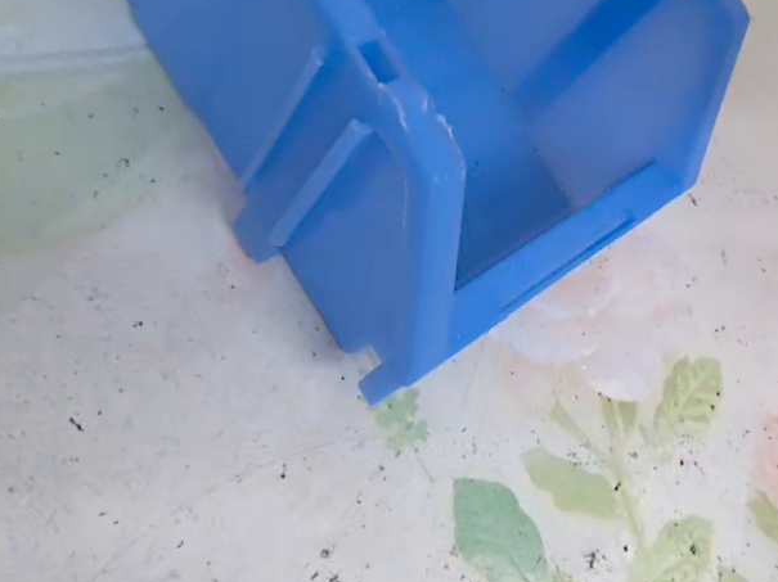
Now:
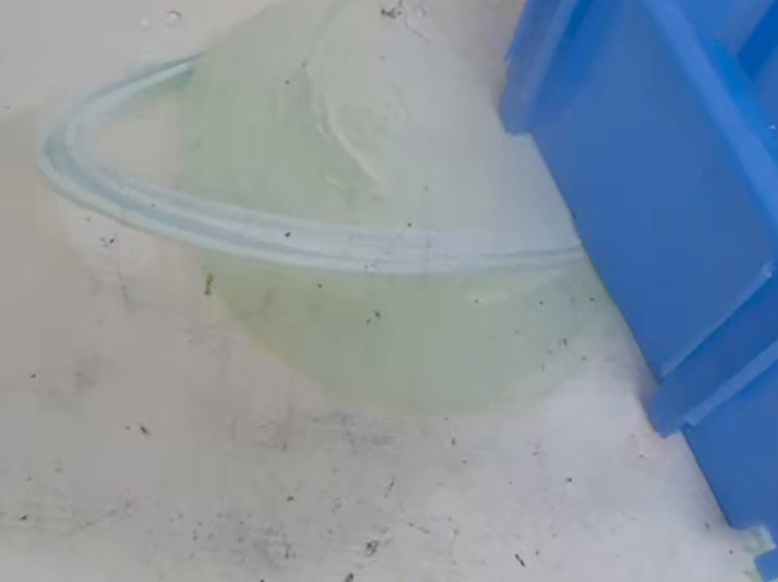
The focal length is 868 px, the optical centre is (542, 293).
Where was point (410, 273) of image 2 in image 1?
out of view
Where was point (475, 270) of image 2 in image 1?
out of view
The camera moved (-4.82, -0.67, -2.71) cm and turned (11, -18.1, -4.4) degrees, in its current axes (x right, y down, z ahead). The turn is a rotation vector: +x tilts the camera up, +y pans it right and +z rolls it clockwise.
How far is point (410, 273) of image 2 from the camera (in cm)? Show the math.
Match in image 1: out of view, so can't triangulate
Depth by eye ≈ 33.2 cm
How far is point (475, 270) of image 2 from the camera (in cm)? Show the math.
Match in image 1: out of view, so can't triangulate
Depth by eye ≈ 34.0 cm
